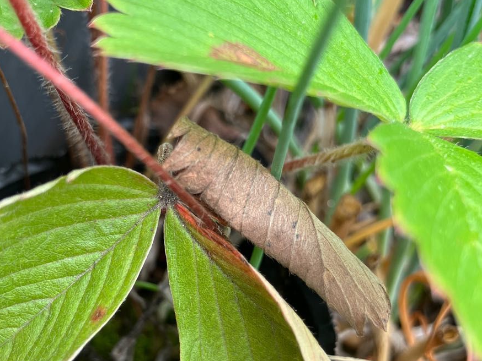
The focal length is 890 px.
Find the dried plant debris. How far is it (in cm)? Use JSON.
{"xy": [276, 222], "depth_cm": 13.7}
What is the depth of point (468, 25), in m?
0.157
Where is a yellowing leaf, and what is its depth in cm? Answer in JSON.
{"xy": [30, 289], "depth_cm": 14.1}
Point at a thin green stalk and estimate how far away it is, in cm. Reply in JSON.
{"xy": [303, 91], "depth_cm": 11.3}
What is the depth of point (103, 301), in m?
0.140
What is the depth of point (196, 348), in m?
0.141
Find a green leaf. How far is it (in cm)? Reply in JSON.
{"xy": [245, 37], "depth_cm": 12.7}
